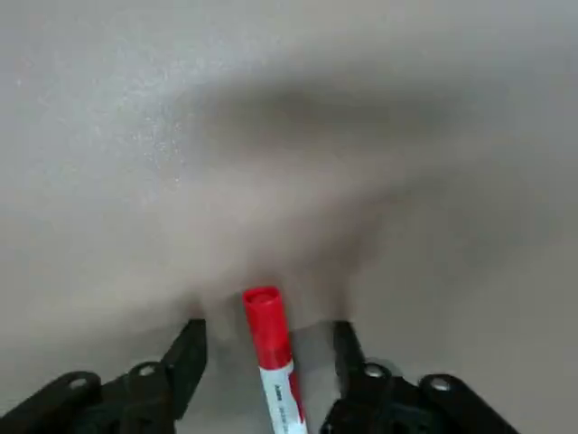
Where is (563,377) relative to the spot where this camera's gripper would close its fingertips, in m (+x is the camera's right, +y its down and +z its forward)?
(0.134, 0.021, 0.004)

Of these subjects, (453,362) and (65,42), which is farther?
(453,362)

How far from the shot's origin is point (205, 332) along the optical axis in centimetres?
14.7

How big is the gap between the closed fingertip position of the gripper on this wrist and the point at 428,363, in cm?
7.1

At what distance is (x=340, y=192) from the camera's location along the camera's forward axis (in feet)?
0.441

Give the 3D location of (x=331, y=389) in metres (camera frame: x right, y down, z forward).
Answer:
(0.019, 0.076, 0.159)

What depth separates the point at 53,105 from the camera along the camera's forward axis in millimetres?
124

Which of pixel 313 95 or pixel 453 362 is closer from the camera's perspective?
pixel 313 95

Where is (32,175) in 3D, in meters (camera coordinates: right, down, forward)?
(-0.097, -0.017, 0.130)

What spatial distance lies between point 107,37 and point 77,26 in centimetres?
1.0

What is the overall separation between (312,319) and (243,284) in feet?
0.109

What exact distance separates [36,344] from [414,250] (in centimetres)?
16.4

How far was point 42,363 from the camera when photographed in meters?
0.150

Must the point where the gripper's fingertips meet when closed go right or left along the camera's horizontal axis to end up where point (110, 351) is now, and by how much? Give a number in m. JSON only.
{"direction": "left", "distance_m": 0.069}

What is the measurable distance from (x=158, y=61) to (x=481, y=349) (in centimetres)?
17.6

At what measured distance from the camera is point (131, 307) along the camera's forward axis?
144mm

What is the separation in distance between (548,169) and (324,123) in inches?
3.50

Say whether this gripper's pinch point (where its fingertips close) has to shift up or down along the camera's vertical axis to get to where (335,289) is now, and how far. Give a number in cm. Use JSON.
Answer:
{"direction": "up", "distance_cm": 2.3}

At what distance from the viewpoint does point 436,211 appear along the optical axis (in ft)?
0.451

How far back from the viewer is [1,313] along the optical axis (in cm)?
14.4

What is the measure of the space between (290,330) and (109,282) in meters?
0.077

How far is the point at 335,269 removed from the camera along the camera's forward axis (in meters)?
0.142

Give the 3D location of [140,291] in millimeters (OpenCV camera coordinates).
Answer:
(-61, 28, 143)

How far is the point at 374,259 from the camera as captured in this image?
14.2 cm
